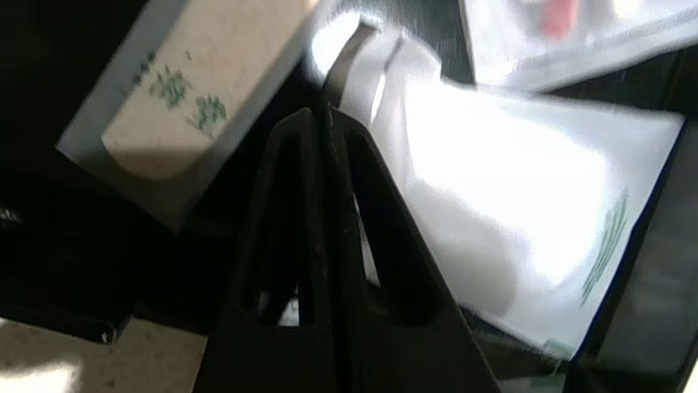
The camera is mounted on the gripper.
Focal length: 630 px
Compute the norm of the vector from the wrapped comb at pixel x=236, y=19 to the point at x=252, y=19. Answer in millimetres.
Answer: 4
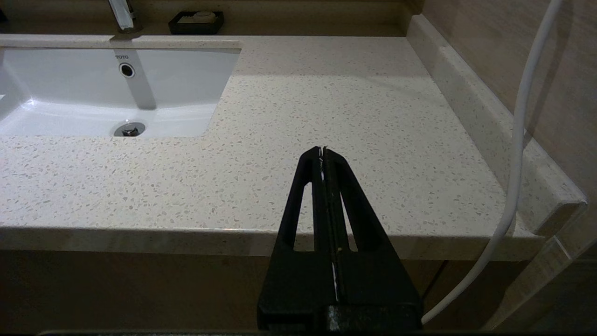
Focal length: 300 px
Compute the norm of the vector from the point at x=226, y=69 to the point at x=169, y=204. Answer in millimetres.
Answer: 378
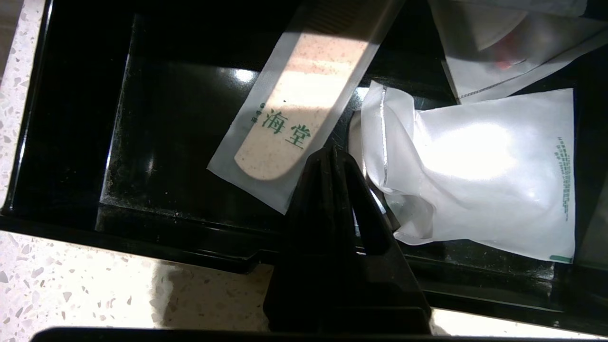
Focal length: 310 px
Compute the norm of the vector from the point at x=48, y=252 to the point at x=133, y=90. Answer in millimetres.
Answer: 86
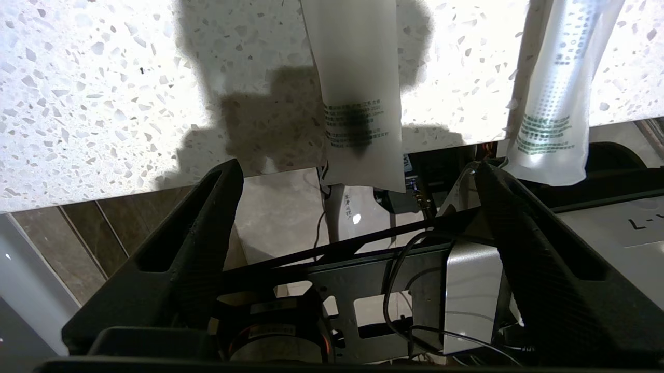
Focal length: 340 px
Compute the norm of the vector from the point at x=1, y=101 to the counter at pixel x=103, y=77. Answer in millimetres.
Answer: 40
